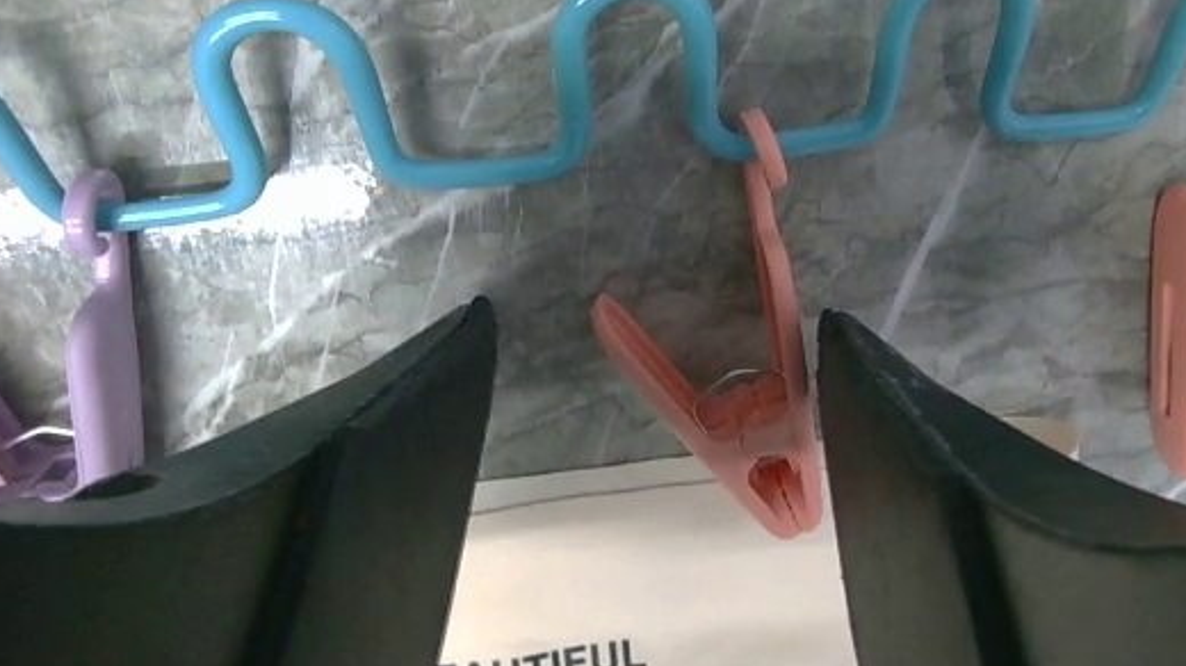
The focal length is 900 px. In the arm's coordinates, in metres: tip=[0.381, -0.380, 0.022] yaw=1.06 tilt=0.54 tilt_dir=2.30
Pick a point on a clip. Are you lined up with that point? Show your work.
Clip: pixel (751, 423)
Spot straight below the gripper: (648, 305)
Gap right in the image ≈ 0.016 m
Gap up in the image ≈ -0.018 m
Image right, in the arm's axes = (cos(yaw), sin(yaw)) = (cos(1.06), sin(1.06)) = (0.489, 0.872)
Image up, in the arm's axes = (-sin(yaw), cos(yaw)) = (-0.872, 0.489)
Move = gap right × image right + gap up × image up = 0.016 × (0.489, 0.872) + (-0.018) × (-0.872, 0.489) = (0.024, 0.005) m
New position = tip + move = (0.381, -0.380) + (0.024, 0.005) = (0.405, -0.375) m
Length of the move = √(0.024² + 0.005²) = 0.025 m
Lined up (within 0.02 m)? 0.025 ≥ 0.02, so no
